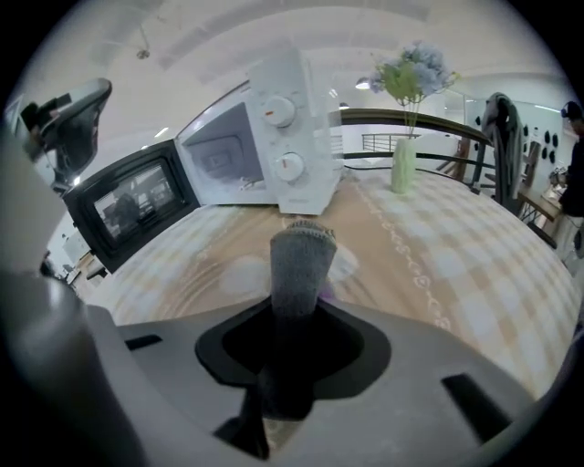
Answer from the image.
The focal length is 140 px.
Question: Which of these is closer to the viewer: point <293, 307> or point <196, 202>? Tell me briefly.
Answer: Between point <293, 307> and point <196, 202>, the one closer to the camera is point <293, 307>.

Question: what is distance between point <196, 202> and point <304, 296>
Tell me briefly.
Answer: The segment joining point <196, 202> and point <304, 296> has a length of 46.6 centimeters.

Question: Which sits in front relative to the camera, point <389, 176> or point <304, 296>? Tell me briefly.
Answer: In the depth comparison of point <389, 176> and point <304, 296>, the closer one is point <304, 296>.

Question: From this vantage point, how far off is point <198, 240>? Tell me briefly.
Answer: Point <198, 240> is at a depth of 25.2 centimeters.

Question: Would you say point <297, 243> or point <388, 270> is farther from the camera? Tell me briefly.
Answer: Of the pair point <297, 243> and point <388, 270>, the one farther out is point <388, 270>.

